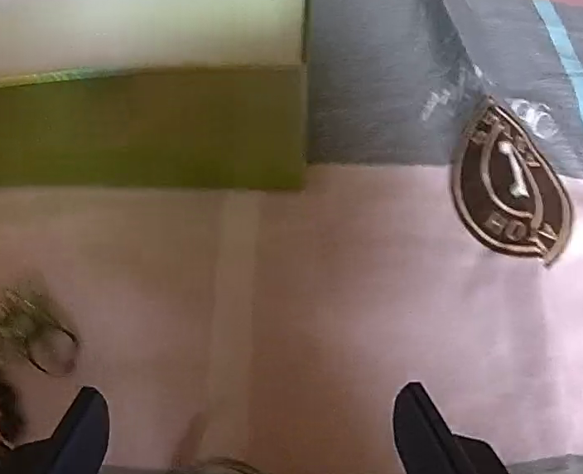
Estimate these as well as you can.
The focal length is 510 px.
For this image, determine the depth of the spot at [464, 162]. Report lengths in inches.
8.6 inches
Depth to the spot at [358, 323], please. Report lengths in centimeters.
18.9 centimeters
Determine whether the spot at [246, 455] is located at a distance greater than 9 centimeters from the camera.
yes
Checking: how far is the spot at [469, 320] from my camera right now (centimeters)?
18.6 centimeters
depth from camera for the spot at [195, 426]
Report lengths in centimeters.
17.0 centimeters
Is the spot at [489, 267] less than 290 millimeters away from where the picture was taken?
yes
